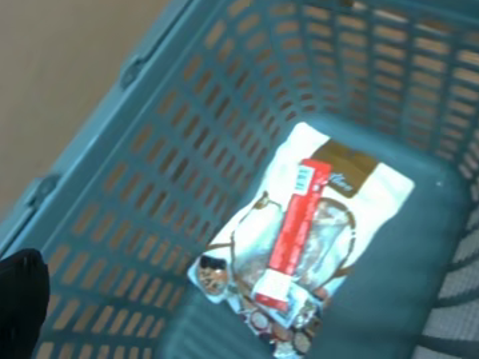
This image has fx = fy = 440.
fingers to the basket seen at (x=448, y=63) how far
301 mm
Determine how far the end effector tips are from the red wrapper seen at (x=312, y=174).
383 mm
